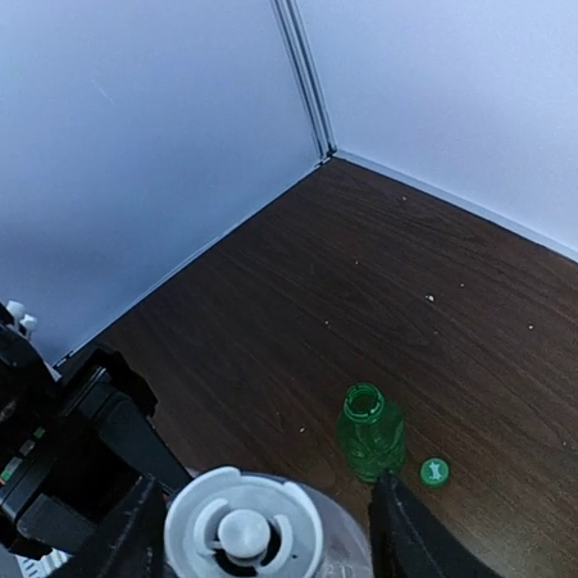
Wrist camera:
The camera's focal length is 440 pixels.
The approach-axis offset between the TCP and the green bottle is 0.18 metres.
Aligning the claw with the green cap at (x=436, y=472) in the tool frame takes 0.17 metres right and 0.25 metres down.
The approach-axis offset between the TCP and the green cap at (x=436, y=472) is 0.20 metres.
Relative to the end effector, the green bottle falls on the right.
